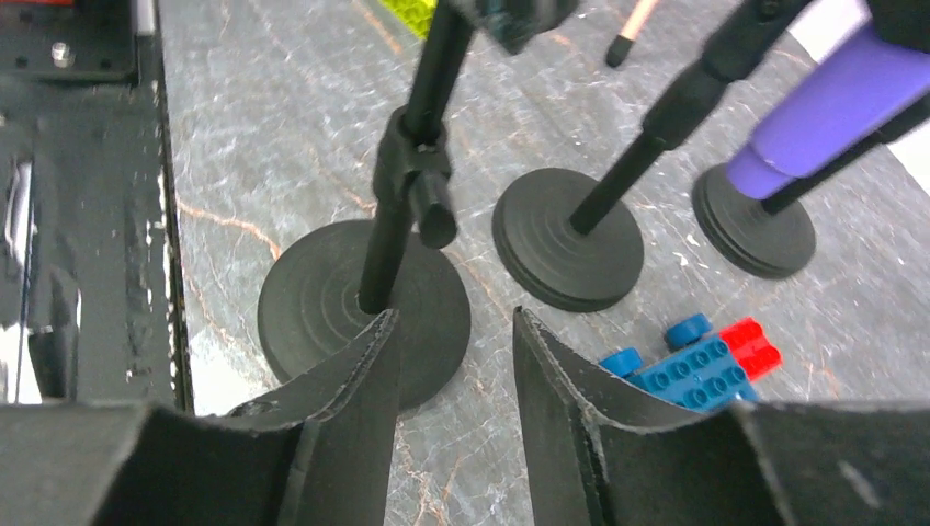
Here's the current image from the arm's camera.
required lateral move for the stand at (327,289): Left.
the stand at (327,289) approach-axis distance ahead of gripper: 6.5 cm.
